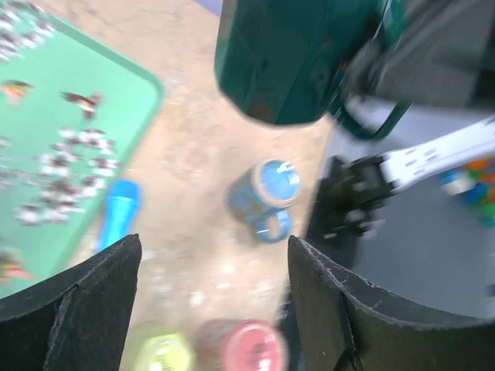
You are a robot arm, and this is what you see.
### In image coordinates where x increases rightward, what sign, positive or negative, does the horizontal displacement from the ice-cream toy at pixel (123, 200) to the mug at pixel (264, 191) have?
positive

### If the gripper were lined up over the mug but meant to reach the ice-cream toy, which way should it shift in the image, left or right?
left

